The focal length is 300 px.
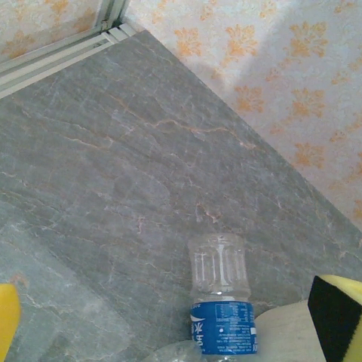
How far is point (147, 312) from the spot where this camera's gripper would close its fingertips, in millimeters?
242

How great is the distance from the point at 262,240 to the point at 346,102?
0.235 m

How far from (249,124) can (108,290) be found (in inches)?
15.04

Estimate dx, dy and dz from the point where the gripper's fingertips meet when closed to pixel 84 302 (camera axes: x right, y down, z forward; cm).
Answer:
(-8.9, 8.4, 19.1)

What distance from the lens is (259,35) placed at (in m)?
0.451

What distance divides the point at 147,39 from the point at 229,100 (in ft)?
0.591

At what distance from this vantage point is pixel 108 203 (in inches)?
13.52

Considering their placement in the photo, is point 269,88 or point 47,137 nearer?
point 47,137

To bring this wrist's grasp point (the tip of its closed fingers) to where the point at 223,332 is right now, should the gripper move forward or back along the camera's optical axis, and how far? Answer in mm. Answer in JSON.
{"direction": "forward", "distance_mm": 184}

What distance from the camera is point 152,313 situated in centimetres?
31.1

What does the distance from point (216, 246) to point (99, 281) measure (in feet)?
0.430

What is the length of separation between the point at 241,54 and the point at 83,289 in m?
0.414

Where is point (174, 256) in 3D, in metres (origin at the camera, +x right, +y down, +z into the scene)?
(-0.009, 0.090, 0.354)

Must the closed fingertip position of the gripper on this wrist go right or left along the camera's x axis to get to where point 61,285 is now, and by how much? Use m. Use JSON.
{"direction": "left", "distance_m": 0.111}

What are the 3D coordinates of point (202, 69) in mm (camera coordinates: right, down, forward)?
(37, -197, 526)

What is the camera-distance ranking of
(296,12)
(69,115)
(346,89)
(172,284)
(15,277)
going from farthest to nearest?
(346,89)
(296,12)
(69,115)
(172,284)
(15,277)

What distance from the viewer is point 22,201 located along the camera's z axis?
29.7cm

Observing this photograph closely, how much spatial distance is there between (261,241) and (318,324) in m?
0.351

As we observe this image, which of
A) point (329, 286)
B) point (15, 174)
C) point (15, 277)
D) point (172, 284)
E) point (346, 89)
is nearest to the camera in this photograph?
point (329, 286)

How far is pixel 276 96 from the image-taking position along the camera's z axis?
49.3cm

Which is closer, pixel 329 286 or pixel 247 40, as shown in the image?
pixel 329 286

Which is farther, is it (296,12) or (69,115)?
(296,12)

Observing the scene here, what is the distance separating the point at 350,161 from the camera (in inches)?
19.63

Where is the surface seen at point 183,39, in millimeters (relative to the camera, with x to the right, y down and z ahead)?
(4, -244, 512)

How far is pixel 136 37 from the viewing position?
0.507 meters

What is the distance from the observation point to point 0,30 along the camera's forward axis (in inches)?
14.57

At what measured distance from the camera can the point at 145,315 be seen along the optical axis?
0.307 meters
